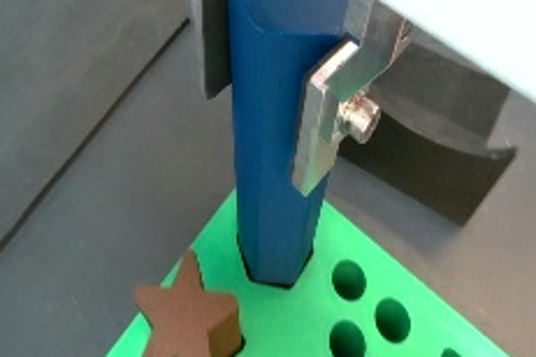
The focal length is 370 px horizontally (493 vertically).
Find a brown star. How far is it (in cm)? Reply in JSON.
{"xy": [186, 332], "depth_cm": 17.5}
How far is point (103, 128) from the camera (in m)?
0.36
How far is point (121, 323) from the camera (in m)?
0.28
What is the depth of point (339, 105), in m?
0.12
